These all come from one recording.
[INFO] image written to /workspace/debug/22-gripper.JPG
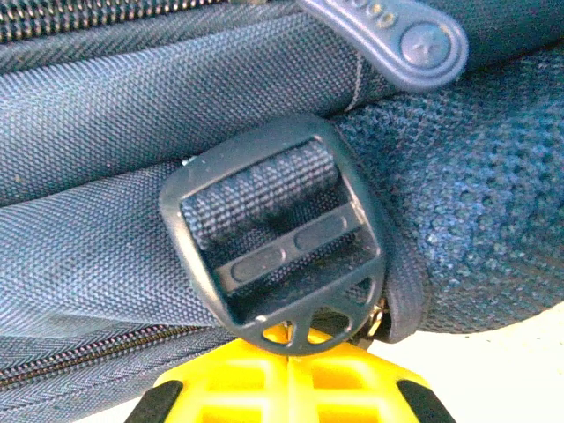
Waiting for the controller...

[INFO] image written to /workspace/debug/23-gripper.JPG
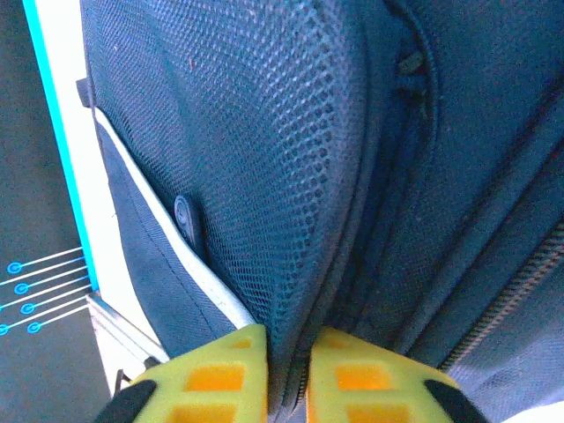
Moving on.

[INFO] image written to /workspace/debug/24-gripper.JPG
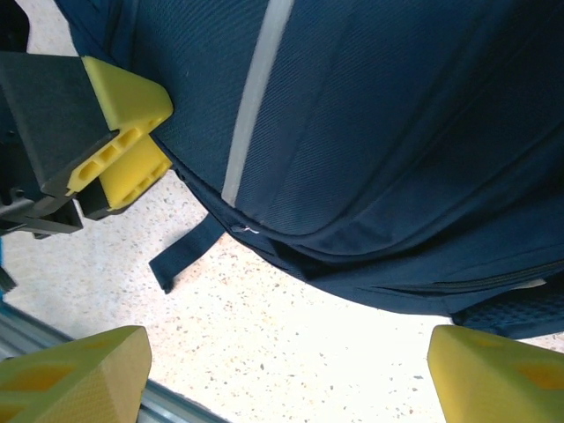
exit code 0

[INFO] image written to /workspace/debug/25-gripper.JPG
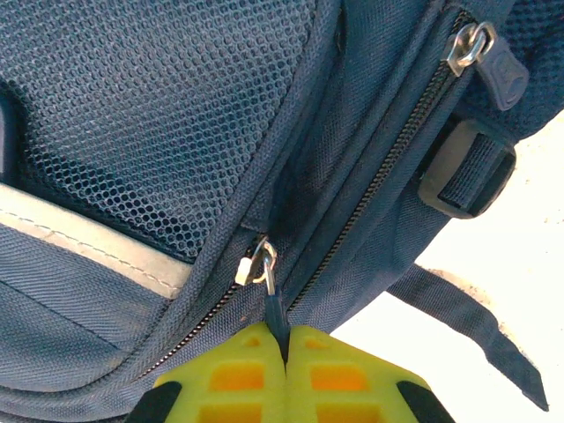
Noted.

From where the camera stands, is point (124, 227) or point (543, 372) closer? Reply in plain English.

Point (124, 227) is closer to the camera.

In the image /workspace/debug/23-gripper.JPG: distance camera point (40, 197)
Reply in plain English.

That's 0.54 m.

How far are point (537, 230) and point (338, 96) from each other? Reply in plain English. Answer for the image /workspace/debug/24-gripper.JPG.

I'd say 0.09 m.

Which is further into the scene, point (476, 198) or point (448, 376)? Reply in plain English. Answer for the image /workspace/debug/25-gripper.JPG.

My answer is point (448, 376).

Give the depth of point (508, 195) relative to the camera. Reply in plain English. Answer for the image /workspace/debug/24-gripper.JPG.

That's 0.13 m.

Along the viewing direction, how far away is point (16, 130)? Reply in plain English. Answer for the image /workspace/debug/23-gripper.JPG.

That's 0.50 m.

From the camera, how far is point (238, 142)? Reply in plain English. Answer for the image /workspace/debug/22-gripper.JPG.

That's 0.07 m.

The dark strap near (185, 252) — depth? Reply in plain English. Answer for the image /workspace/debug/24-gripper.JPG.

0.31 m from the camera.

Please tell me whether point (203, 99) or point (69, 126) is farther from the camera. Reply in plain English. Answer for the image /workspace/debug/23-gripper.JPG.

Looks like point (69, 126).

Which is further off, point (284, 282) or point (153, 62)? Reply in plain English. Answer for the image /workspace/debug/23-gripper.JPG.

Point (153, 62) is farther.

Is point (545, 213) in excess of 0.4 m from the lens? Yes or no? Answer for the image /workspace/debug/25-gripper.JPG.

no

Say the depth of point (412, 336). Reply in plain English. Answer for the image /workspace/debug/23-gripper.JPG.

Point (412, 336) sits about 0.09 m away.

